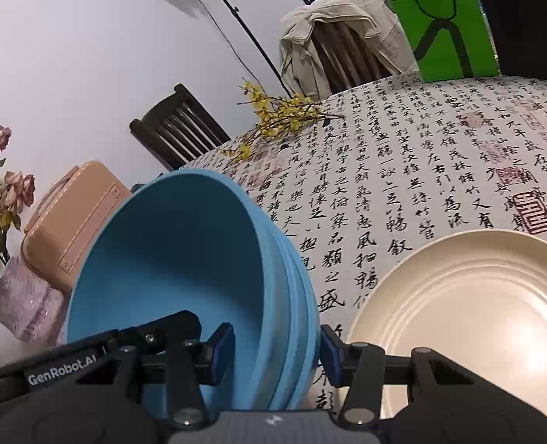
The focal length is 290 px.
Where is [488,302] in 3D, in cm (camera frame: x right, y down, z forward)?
(16.9, 5.6, 17.7)

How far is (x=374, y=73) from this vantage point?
1.147 metres

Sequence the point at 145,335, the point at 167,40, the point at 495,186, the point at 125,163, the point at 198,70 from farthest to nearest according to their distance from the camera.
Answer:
the point at 198,70 > the point at 167,40 > the point at 125,163 > the point at 495,186 > the point at 145,335

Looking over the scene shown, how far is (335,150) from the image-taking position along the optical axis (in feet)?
1.588

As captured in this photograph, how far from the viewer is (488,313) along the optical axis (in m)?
0.173

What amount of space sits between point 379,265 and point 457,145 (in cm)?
22.3

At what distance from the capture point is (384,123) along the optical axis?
474 millimetres

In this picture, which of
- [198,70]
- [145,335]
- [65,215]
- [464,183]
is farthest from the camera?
[198,70]

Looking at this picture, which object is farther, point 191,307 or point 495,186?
point 495,186

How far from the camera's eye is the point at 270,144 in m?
0.664

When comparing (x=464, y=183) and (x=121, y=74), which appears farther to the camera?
(x=121, y=74)

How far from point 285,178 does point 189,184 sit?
0.373 m

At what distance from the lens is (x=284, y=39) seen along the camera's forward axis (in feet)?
3.674

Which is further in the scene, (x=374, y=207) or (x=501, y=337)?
(x=374, y=207)

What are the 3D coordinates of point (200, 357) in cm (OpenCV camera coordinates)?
(-2.7, 4.8, 9.4)

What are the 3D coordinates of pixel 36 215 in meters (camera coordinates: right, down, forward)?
(-0.550, -0.037, 0.513)

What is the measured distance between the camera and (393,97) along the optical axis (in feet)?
1.754

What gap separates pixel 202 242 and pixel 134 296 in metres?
0.059

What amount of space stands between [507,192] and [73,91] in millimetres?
1210

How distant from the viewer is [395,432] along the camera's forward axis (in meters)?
0.043

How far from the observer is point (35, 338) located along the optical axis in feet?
1.278

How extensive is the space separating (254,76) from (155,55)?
79.4 cm

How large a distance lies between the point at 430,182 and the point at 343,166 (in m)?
0.150
